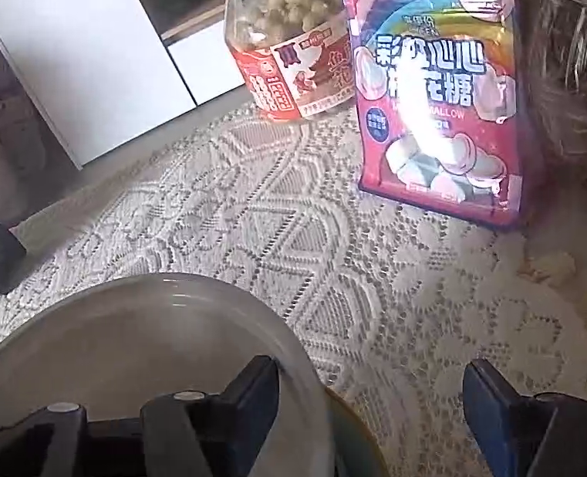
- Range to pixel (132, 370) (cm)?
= 16.7
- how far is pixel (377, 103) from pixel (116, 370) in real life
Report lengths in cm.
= 24.3
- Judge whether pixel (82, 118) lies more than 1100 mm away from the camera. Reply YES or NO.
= YES
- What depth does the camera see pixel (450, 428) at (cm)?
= 23.7
